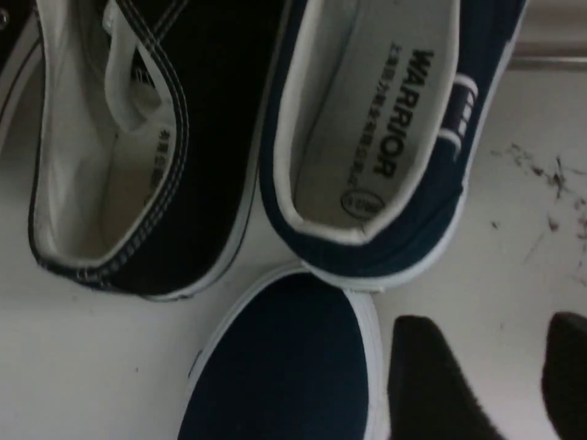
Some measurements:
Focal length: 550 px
Operator: Pixel <259, 330> — depth (cm)? Digits only.
Robot: 27.5
Operator: Where in the image do you see any shelved shoe, and how far from the camera (in cm)?
Robot: <384, 121>, 21.5cm
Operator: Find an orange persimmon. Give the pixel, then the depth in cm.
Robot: No orange persimmon visible.
